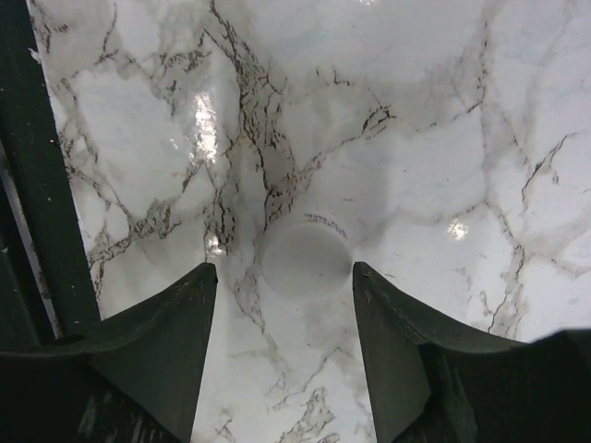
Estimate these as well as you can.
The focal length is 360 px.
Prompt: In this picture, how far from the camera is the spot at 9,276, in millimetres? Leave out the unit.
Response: 174

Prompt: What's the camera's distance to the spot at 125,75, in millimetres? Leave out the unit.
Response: 130

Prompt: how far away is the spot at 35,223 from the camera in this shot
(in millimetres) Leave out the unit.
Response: 164

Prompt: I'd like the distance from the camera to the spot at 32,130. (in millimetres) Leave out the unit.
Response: 144

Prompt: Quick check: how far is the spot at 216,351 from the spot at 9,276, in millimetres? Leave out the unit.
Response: 107

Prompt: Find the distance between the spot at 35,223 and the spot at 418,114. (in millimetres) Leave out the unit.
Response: 173

